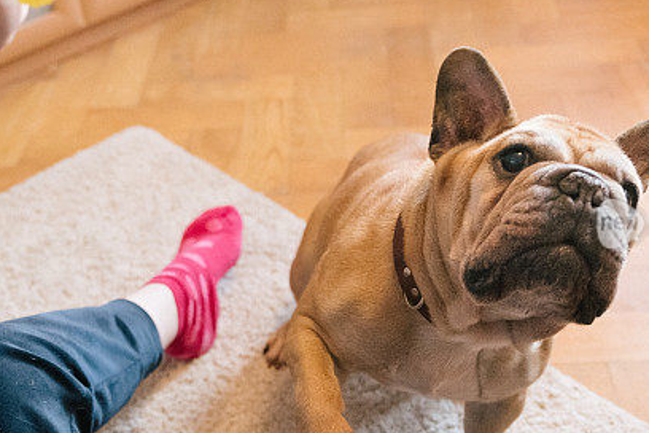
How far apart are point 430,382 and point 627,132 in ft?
1.24

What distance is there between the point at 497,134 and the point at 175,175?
976mm

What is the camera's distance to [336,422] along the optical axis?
0.92 meters

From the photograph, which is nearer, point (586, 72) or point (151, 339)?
point (151, 339)

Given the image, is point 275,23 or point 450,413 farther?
point 275,23

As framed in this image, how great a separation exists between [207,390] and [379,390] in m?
0.28

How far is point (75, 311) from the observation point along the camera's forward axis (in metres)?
1.17

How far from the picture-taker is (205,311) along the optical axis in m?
1.39

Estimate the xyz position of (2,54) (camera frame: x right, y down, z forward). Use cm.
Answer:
(-83, -42, 216)

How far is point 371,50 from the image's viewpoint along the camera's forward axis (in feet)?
7.34

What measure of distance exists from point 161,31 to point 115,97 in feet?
1.25

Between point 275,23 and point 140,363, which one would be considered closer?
point 140,363

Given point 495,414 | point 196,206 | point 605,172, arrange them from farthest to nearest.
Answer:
point 196,206, point 495,414, point 605,172

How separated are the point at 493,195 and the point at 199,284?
664 mm

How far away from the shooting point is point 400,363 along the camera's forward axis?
3.37ft

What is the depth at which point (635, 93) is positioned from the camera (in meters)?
1.99

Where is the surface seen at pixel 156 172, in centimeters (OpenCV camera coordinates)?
(-36, -9, 181)

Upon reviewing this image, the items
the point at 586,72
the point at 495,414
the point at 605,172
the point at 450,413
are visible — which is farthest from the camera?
the point at 586,72

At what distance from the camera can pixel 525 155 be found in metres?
0.89

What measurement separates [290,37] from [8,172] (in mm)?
866

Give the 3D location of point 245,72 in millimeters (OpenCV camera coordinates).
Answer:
(-207, -377, 2204)

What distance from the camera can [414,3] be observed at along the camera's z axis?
2447mm

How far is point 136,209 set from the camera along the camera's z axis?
5.61ft
